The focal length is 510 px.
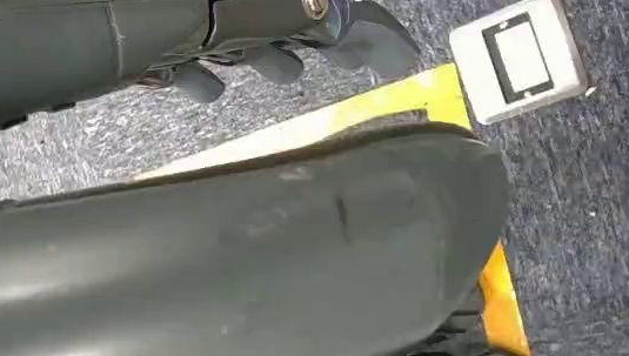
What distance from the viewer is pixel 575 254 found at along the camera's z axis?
53.7 centimetres

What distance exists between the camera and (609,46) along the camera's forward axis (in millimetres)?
506

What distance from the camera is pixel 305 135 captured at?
1.900 feet

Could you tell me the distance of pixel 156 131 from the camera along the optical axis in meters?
0.63

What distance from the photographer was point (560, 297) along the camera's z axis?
0.55 meters

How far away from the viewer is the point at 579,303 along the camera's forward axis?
54.5cm

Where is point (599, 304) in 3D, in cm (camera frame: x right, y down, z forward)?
(28.7, 12.9, 54.2)

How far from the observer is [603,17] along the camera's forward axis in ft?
1.65

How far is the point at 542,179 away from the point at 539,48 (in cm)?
12.7

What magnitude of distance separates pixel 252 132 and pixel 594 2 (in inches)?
14.35

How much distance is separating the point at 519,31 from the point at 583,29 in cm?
5.6

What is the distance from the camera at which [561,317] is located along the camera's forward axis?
21.73 inches

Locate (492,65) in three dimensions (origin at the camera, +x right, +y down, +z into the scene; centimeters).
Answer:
(17.4, -11.1, 52.7)

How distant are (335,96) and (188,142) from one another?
192mm

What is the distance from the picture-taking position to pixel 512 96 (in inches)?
20.79

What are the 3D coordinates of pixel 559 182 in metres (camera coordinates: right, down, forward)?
(0.240, 0.005, 0.530)
